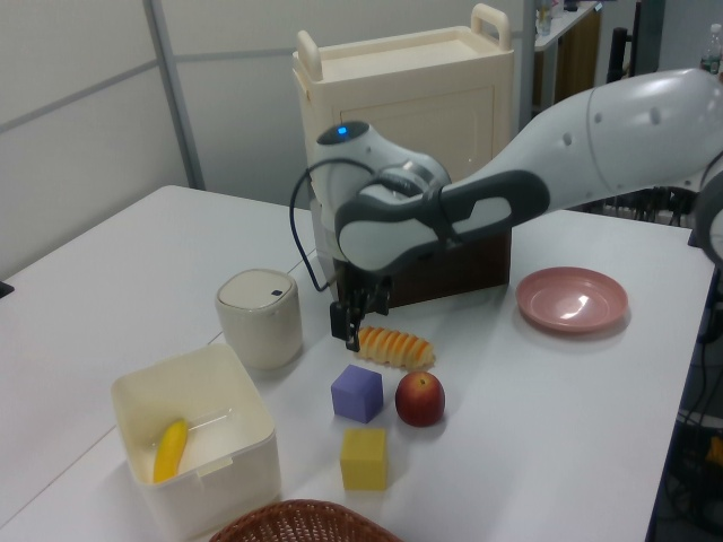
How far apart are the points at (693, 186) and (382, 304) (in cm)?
52.8
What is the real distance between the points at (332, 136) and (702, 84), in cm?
40.6
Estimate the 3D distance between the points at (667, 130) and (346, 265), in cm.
46.7
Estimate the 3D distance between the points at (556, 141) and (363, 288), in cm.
38.2
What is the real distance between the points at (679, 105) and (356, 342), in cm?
55.9
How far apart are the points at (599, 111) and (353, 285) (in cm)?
42.7
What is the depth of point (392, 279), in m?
1.06
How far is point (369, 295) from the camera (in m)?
0.99
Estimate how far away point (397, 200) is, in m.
0.76
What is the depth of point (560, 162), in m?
0.67
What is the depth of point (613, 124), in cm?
63.6
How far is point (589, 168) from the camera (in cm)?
65.8
